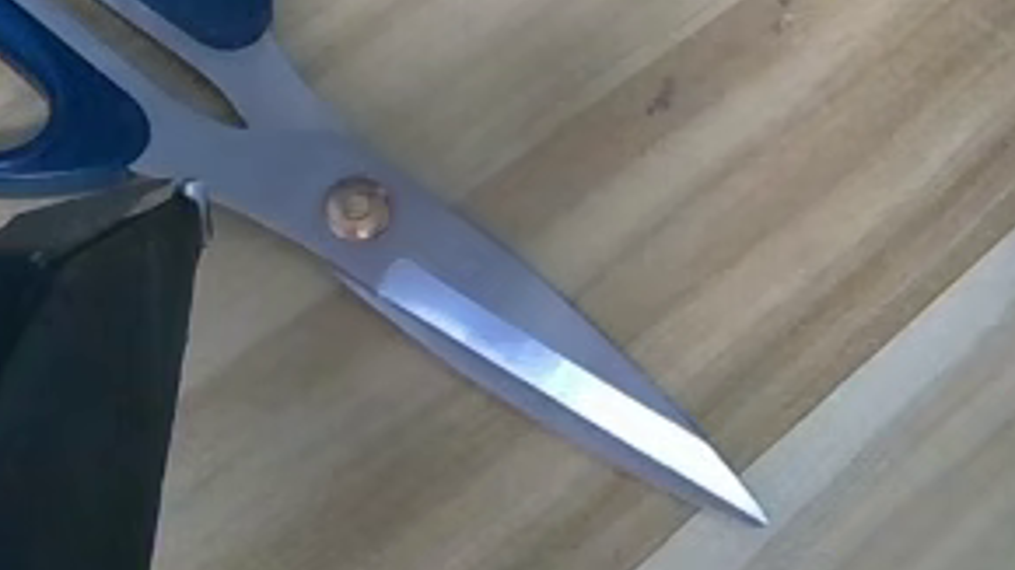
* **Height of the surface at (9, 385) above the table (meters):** 0.121
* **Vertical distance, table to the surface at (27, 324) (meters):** 0.119
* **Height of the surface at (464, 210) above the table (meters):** 0.000
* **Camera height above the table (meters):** 0.195
